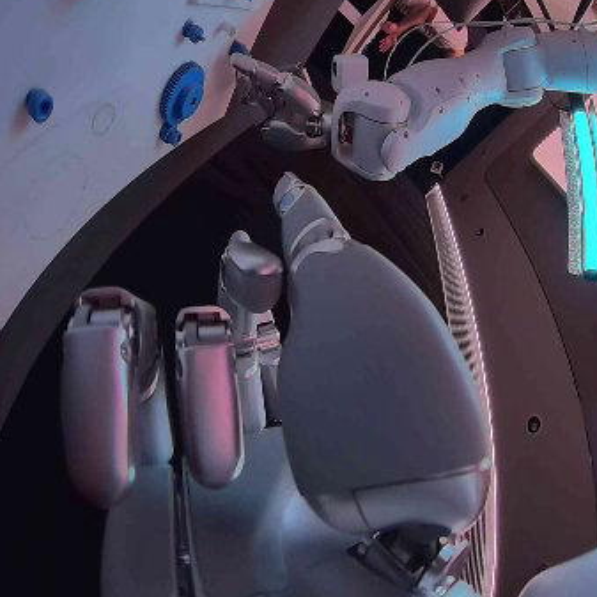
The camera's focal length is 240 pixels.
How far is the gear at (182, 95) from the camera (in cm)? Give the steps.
Actual size ≈ 6.1 cm
Endpoints: (168, 124), (198, 63)
Apparent size = √((198 - 168)² + (124 - 63)²) = 68 px
Distance from the camera = focal length · actual size / apparent size = 240 · 6.1 / 68 = 21.5 cm
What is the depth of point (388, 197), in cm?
184.0
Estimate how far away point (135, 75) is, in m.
0.139
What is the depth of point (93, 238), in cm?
21.8
